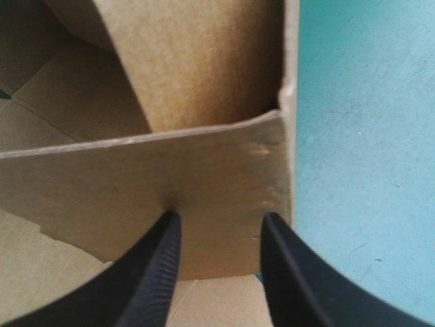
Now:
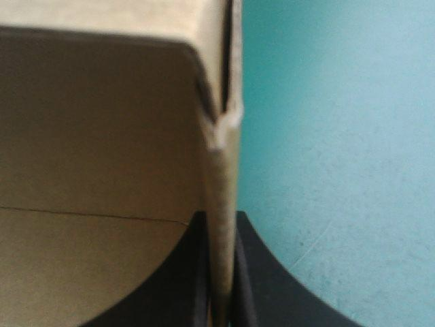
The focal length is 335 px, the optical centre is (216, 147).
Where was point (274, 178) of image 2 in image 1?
[404, 20]
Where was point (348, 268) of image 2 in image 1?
out of view
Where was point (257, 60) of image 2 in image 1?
out of view
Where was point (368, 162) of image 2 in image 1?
out of view
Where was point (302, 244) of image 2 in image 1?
[424, 62]
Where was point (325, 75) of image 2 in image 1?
out of view
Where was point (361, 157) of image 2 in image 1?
out of view
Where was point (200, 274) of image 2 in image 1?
on the gripper
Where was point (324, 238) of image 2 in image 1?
out of view
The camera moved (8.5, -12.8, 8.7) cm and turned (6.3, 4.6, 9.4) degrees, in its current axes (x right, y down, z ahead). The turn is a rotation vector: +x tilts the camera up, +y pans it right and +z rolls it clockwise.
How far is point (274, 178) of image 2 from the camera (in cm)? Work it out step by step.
In image 1: (404, 20)
Lens distortion: small
Without the rotation = (404, 20) rotated by (-6.3, -4.6, -9.4) degrees = (346, 40)
Shift in y = 40 - 178 = -138 px
Pixels from centre = 40 - 147 = -107 px
Depth = (focal length · move down - pixels from centre · move ahead) / shift = (335 · (-12.8) - (-107) · 8.7) / (-138) = (-4288 - (-930.9)) / (-138) = -3357.1 / (-138) = 24.3 cm
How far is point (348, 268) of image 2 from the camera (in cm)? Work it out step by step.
In image 1: out of view, so can't triangulate
Depth ≈ 20.7 cm
